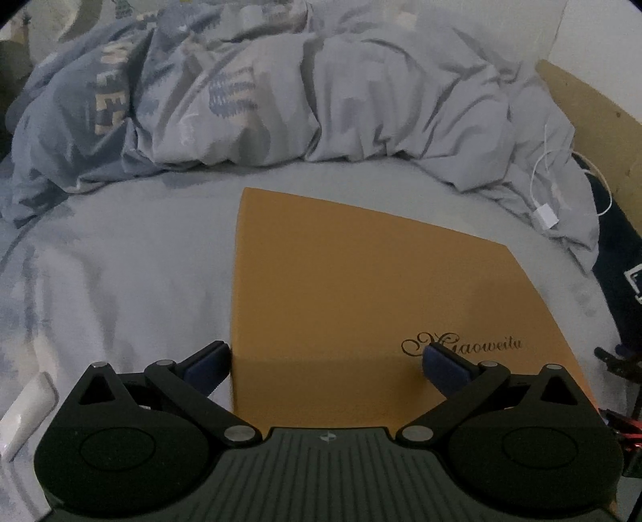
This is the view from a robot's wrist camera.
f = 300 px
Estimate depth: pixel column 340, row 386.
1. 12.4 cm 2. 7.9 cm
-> 1.
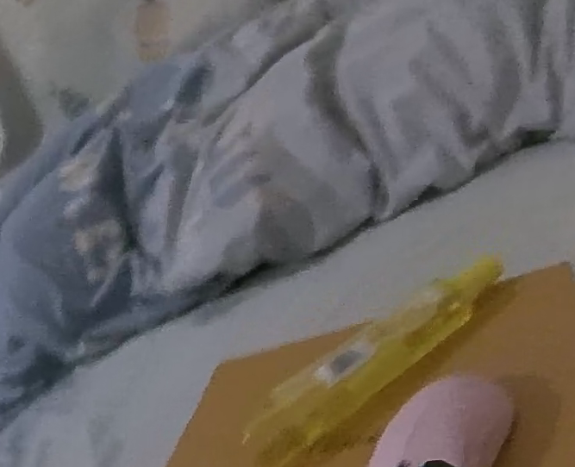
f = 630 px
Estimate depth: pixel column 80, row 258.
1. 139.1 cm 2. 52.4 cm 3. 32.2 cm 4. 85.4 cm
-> 4.
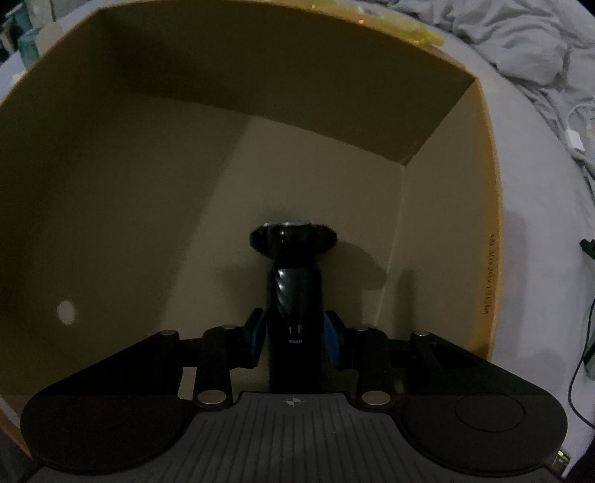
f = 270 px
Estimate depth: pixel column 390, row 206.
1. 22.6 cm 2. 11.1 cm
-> 1.
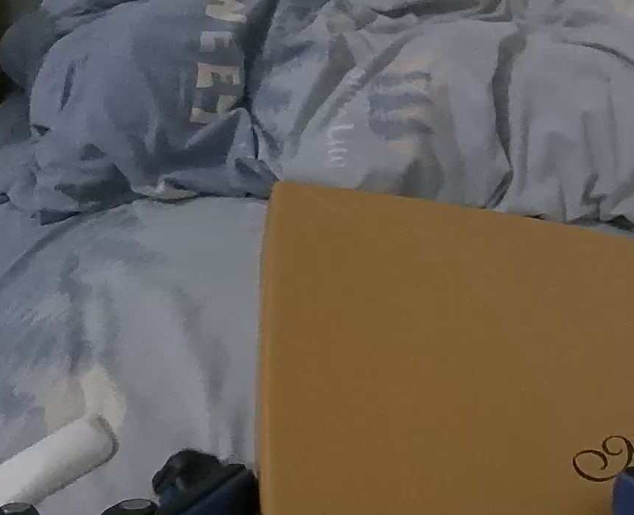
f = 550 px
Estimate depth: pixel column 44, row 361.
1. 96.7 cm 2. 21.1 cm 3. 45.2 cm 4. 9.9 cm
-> 3.
